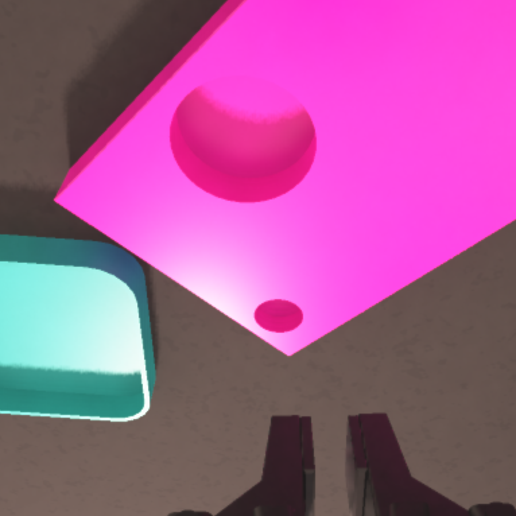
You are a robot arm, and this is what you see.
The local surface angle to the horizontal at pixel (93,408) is 90°.
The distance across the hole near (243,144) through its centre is 2 inches.
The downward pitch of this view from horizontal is 47°.
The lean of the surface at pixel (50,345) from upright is 90°.
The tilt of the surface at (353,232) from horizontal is 0°.
